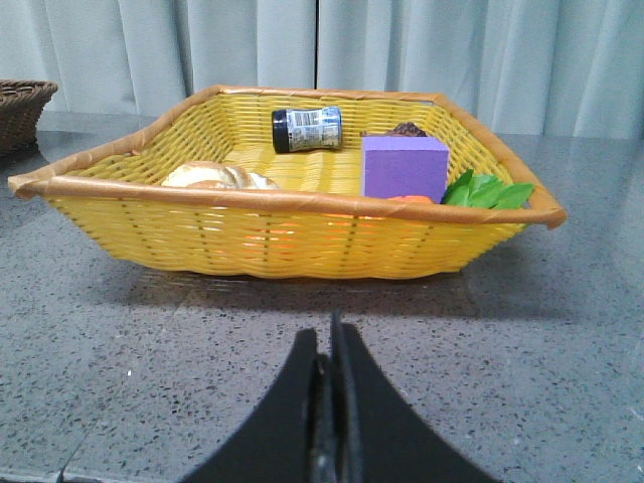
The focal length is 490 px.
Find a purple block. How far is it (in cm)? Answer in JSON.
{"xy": [400, 166], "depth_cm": 35.7}
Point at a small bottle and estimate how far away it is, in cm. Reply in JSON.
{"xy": [300, 130], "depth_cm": 55.2}
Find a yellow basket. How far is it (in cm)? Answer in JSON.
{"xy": [312, 228], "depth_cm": 26.4}
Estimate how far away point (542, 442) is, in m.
0.21
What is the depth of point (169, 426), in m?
0.21
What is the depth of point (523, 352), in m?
0.26
